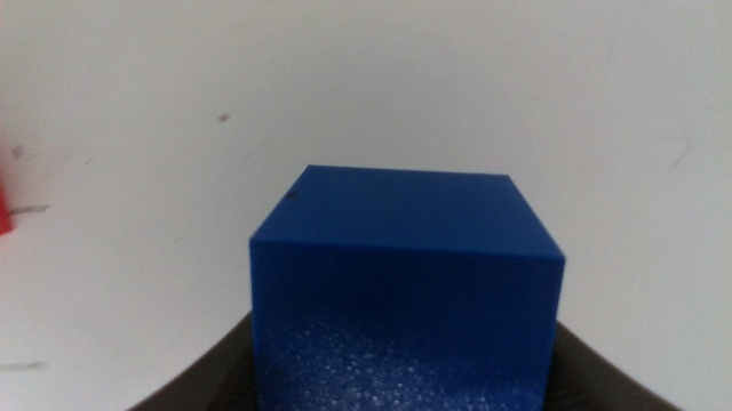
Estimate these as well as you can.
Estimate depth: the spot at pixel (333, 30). about 231 millimeters
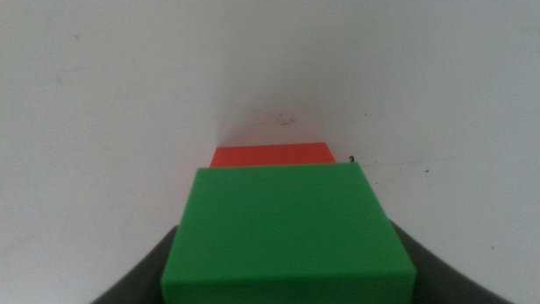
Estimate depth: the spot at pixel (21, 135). about 161 millimeters
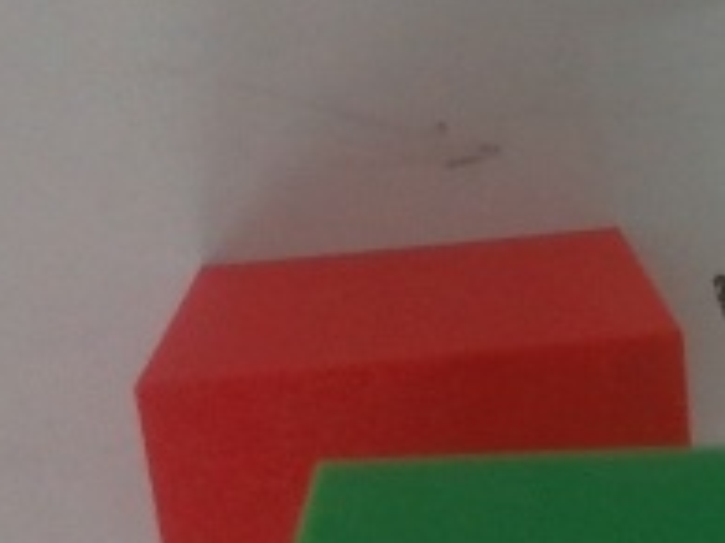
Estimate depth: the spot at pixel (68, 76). about 187 millimeters
